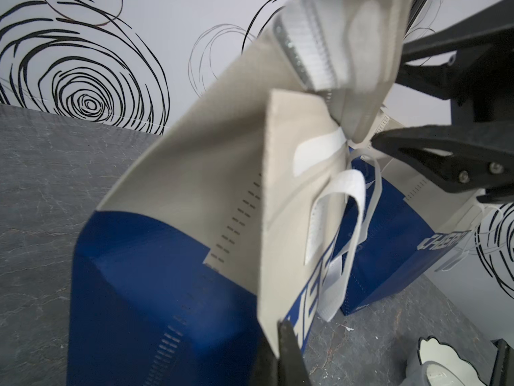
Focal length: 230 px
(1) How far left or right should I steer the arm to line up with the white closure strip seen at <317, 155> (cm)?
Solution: right by 1.4 centimeters
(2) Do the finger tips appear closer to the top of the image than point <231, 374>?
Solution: yes
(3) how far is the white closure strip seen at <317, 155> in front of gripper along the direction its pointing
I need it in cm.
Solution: 1.3 centimeters
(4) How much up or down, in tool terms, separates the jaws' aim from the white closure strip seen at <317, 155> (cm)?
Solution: up by 6.6 centimeters
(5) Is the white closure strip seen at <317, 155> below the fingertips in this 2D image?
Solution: no
